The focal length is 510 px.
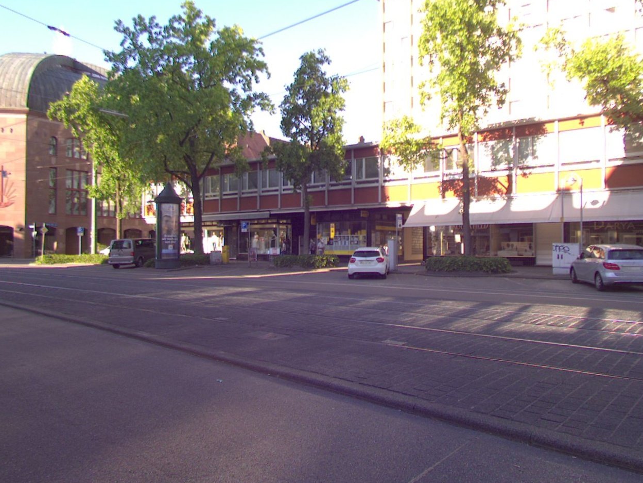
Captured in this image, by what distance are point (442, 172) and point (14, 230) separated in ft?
162

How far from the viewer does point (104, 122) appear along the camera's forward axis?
40.3 m

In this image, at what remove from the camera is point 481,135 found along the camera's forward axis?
29250mm

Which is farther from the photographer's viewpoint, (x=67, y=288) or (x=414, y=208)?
(x=414, y=208)

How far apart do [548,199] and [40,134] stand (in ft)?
184

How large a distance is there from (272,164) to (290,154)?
10.1 meters

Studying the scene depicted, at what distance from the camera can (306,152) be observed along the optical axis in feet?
97.0

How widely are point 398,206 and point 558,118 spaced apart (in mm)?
10817

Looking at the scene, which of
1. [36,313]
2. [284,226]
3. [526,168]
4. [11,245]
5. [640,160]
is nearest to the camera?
[36,313]

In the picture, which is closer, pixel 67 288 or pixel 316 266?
pixel 67 288

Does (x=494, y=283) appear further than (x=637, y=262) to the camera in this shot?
Yes

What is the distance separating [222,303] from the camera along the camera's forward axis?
12.2 m

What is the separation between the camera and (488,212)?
1121 inches

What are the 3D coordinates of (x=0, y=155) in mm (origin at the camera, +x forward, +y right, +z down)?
(58444, -35563, -9235)

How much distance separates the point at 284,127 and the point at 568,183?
16584mm

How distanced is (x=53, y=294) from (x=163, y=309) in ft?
18.4

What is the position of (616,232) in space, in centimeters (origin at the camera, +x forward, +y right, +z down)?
(3086, 1818, -51)

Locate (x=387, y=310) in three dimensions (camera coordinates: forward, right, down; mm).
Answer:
(10689, 1396, 1389)

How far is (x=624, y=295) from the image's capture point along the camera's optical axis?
1633 cm

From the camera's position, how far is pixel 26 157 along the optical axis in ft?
193

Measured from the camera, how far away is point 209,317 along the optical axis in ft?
32.3

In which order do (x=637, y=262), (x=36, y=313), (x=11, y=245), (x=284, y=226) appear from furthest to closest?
1. (x=11, y=245)
2. (x=284, y=226)
3. (x=637, y=262)
4. (x=36, y=313)

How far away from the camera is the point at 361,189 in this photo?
34550mm
